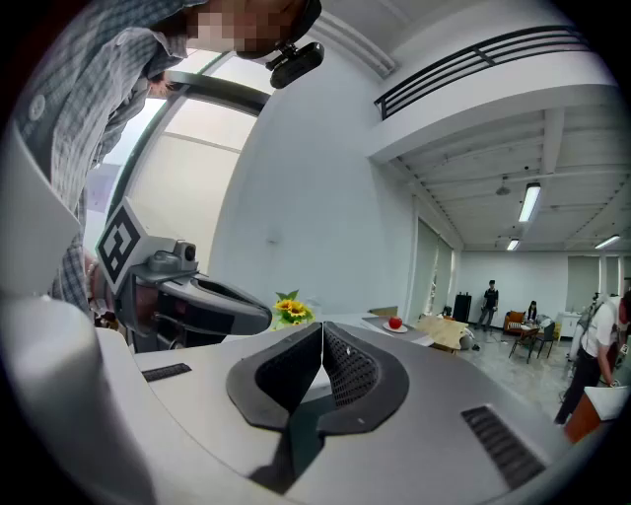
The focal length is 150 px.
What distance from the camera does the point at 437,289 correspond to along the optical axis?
3.25 m

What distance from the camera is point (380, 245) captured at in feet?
5.04

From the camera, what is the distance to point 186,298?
95mm

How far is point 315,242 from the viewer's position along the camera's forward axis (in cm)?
112.8

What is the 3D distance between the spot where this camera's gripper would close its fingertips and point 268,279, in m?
0.92

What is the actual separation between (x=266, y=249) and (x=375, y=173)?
143.1cm

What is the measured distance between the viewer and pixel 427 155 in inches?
55.07

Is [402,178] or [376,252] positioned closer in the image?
[376,252]

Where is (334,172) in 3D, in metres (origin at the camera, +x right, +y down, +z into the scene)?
(0.133, -0.707, 1.222)

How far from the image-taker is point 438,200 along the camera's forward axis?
2.22 metres

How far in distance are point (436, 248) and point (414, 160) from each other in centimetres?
245.2

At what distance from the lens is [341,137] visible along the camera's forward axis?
1270 mm

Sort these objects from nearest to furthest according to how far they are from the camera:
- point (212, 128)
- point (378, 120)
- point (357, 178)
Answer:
1. point (212, 128)
2. point (357, 178)
3. point (378, 120)

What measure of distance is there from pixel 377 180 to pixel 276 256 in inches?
54.33

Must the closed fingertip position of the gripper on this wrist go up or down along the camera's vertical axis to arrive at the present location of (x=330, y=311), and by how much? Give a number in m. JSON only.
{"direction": "down", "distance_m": 0.446}

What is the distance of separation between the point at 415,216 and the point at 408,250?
0.56m

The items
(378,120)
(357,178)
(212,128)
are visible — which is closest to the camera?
(212,128)

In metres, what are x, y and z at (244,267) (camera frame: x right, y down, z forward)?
(-0.476, 0.100, 0.874)

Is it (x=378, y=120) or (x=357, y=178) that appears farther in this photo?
(x=378, y=120)

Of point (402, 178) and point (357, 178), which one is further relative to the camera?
point (402, 178)

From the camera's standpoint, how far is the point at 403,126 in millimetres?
1047

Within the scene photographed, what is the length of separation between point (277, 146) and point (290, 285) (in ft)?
3.41

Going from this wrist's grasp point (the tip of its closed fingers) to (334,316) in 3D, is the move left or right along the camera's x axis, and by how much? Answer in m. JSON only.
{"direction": "right", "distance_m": 0.116}

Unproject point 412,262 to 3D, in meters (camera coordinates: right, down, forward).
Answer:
(1.319, 0.155, 1.913)

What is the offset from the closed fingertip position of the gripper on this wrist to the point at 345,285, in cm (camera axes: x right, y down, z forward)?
(23.5, 24.4, 117.7)

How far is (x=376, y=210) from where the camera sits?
150.7 centimetres

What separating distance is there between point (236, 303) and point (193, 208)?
1077mm
